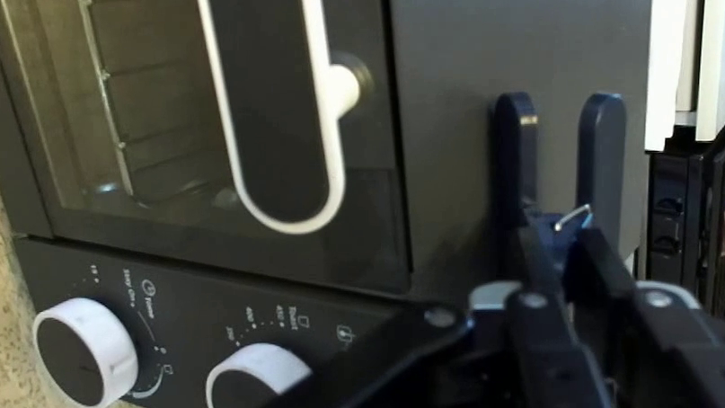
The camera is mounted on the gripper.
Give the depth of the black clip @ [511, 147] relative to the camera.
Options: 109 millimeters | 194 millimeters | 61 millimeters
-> 194 millimeters
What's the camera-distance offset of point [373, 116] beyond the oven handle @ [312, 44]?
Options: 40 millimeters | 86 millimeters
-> 40 millimeters
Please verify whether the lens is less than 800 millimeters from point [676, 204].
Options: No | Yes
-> No
